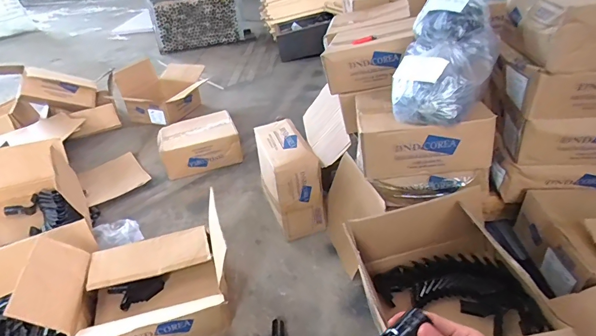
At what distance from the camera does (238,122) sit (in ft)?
7.27

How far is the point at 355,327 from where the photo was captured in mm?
921

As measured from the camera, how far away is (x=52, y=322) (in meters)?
0.80

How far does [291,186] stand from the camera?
43.85 inches

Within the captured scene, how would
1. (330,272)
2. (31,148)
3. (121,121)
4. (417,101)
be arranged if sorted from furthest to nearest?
(121,121)
(31,148)
(330,272)
(417,101)

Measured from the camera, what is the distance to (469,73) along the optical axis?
34.75 inches

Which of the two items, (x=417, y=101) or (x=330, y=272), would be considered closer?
(x=417, y=101)

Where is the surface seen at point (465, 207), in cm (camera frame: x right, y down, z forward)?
(38.2, 9.0, 84.6)

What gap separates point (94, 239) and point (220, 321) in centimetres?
49.0

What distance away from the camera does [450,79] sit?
854 mm

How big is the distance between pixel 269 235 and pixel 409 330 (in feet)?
3.37

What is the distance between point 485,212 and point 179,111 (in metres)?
1.69

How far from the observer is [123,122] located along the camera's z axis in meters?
2.19

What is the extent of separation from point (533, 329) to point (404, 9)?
1325mm

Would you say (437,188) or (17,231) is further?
(17,231)

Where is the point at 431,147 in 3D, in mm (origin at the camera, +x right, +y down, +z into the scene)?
(331, -52, 922)

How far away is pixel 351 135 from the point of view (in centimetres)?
129.5

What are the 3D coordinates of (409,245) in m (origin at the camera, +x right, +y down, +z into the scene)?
(0.272, 0.189, 0.908)

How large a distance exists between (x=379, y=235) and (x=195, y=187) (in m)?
0.96

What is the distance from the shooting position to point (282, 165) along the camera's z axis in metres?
1.09

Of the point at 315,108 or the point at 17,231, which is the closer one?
the point at 17,231

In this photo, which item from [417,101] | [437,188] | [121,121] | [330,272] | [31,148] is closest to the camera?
[417,101]

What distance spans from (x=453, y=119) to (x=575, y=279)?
41.4 cm
